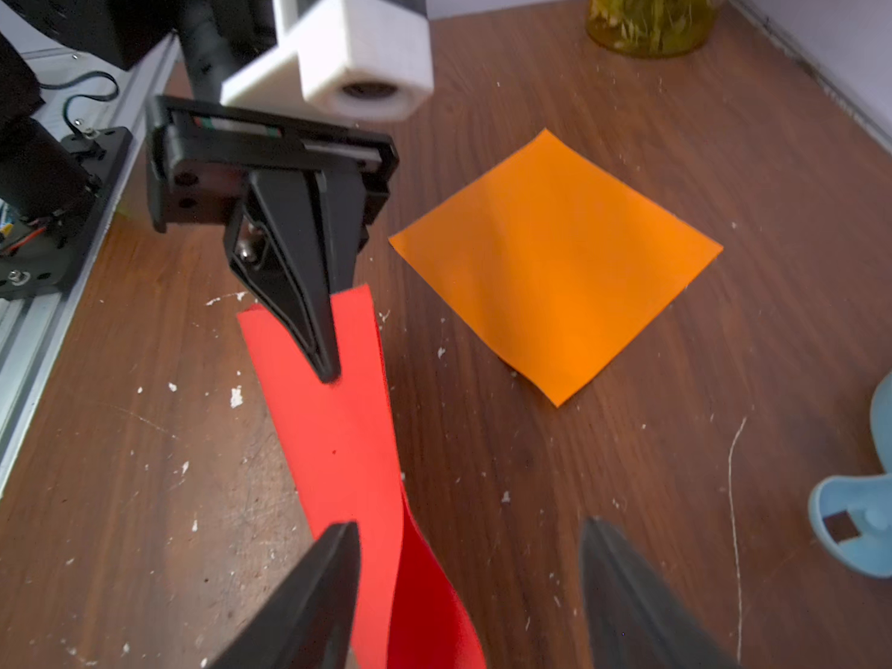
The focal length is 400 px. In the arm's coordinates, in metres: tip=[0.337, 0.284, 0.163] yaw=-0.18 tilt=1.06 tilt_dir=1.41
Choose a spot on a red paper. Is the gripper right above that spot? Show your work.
Red paper: at (356, 465)
Where the gripper would land: (463, 583)
Error right in the picture ≈ -0.038 m
Error up in the picture ≈ 0.031 m
Picture right, in the arm's axes = (cos(yaw), sin(yaw)) = (cos(-0.18), sin(-0.18)) = (0.984, -0.179)
Picture up, in the arm's axes = (-sin(yaw), cos(yaw)) = (0.179, 0.984)
Move = error right * picture right + error up * picture up = -0.038 * (0.984, -0.179) + 0.031 * (0.179, 0.984) = (-0.032, 0.037) m
Target = tip + move = (0.337, 0.284) + (-0.032, 0.037) = (0.305, 0.321) m
Length of the move = sqrt((-0.032)^2 + 0.037^2) = 0.049 m
Lined up (within 0.02 m)? 0.049 >= 0.02, so no
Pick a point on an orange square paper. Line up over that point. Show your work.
Orange square paper: at (552, 256)
Where the gripper would land: (463, 583)
Error right in the picture ≈ 0.074 m
Error up in the picture ≈ 0.211 m
Picture right, in the arm's axes = (cos(yaw), sin(yaw)) = (cos(-0.18), sin(-0.18)) = (0.984, -0.179)
Picture up, in the arm's axes = (-sin(yaw), cos(yaw)) = (0.179, 0.984)
Move = error right * picture right + error up * picture up = 0.074 * (0.984, -0.179) + 0.211 * (0.179, 0.984) = (0.111, 0.194) m
Target = tip + move = (0.337, 0.284) + (0.111, 0.194) = (0.448, 0.478) m
Length of the move = sqrt(0.111^2 + 0.194^2) = 0.224 m
Already lined up (within 0.02 m)? 0.224 >= 0.02, so no
